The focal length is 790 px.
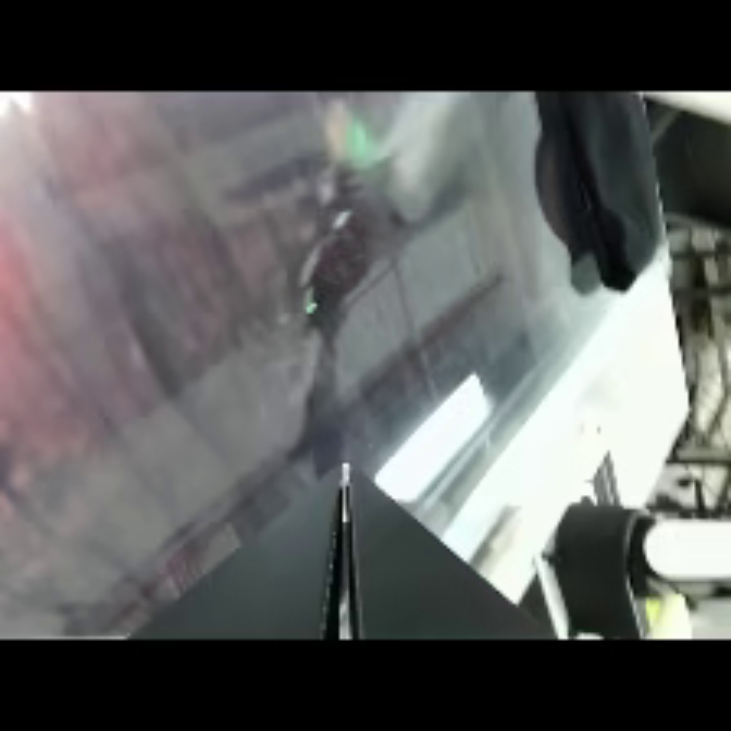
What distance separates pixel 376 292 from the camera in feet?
1.917

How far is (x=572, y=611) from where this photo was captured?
31.22 inches

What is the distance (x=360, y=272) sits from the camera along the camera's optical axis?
0.570 metres

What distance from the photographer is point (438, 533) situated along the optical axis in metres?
0.651

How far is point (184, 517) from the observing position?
0.443 metres

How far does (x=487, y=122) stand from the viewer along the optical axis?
0.714 meters

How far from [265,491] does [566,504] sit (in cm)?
41.6

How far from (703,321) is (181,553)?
12.546 feet

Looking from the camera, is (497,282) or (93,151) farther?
(497,282)

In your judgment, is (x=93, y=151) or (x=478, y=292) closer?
(x=93, y=151)

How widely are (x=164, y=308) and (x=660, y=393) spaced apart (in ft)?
2.866

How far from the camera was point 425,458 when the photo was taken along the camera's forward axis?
0.642m

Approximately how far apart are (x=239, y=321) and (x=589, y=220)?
0.559 metres

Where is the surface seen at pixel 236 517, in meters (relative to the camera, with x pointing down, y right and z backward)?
(0.085, -0.063, -0.475)

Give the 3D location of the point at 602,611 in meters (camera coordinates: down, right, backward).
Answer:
(0.230, 0.256, -0.769)

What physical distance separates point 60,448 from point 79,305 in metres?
0.072

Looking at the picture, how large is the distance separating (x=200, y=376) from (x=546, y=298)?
1.570 feet

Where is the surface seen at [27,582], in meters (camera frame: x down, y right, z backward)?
(0.097, -0.148, -0.370)

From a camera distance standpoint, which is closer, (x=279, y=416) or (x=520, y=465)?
(x=279, y=416)

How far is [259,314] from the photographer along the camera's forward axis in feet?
1.602

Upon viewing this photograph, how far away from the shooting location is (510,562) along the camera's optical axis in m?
0.735
